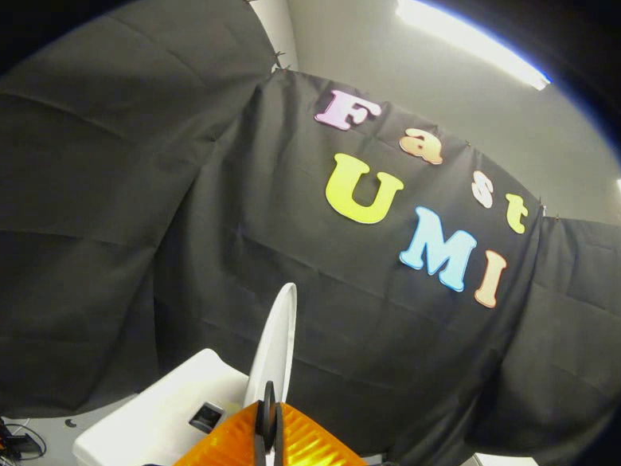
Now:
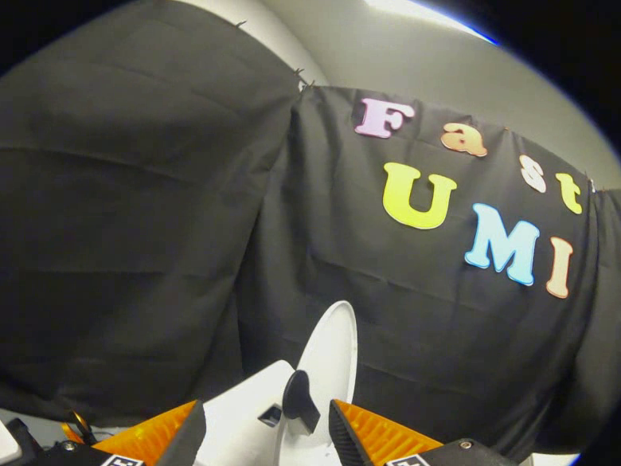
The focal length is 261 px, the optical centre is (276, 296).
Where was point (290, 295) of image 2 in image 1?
[215, 276]
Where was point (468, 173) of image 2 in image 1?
[418, 177]
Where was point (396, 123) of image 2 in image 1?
[359, 119]
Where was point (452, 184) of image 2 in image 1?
[399, 185]
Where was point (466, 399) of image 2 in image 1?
[390, 394]
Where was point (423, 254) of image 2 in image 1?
[357, 248]
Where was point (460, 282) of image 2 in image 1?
[391, 279]
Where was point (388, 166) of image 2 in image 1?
[339, 157]
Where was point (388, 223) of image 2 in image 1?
[327, 212]
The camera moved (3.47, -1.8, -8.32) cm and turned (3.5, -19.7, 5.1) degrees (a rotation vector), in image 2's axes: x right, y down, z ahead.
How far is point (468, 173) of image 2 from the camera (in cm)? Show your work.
Same point in image 1: (418, 177)
Lens distortion: too large to triangulate
Estimated depth ~ 84.9 cm
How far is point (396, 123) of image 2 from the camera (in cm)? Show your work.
Same point in image 1: (359, 119)
Lens distortion: too large to triangulate
Estimated depth ~ 96.2 cm
